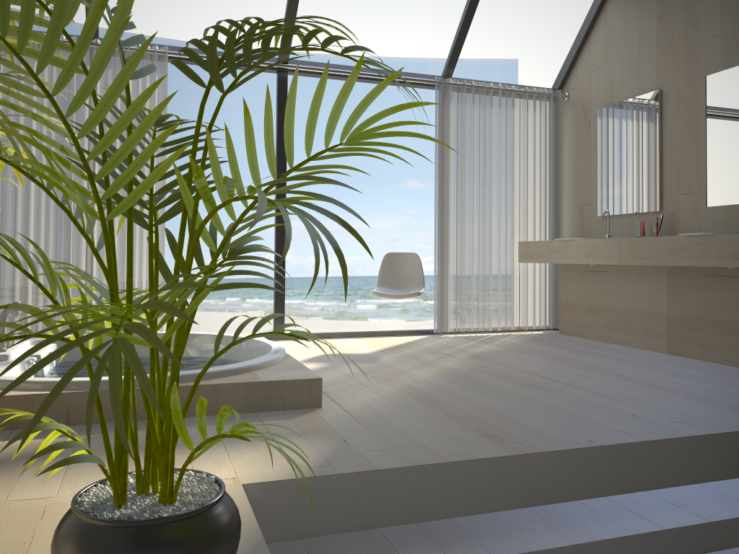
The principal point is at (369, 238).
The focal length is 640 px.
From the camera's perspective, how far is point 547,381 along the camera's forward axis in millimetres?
3310

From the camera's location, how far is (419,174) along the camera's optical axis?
1561 cm

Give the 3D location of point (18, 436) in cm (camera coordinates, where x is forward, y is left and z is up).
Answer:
(95, 52, -30)

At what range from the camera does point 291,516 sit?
1.81 m

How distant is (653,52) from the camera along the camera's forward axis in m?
4.64

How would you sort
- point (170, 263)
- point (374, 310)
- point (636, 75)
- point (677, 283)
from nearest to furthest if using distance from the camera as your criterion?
point (677, 283) < point (636, 75) < point (170, 263) < point (374, 310)

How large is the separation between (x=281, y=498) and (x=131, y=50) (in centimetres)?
359

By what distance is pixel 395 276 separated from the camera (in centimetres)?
484

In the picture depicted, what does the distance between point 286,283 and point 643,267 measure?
11.4 meters

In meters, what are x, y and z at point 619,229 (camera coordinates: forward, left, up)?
(4.94, -1.93, 0.07)

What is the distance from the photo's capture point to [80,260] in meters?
4.27

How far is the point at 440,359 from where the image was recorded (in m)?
3.98

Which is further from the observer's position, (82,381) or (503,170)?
(503,170)

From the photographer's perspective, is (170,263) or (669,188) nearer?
(669,188)

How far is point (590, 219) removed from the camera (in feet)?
17.3

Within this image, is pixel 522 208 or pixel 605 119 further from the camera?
pixel 522 208

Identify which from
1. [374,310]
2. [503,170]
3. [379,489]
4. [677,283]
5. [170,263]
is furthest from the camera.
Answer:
[374,310]

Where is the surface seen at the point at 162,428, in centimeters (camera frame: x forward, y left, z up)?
(102, 33, -30)

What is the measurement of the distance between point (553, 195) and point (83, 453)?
499 cm

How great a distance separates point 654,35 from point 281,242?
3.13 meters

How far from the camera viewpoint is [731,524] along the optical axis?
1995 mm

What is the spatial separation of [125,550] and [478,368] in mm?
2926

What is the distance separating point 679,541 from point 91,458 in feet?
5.75
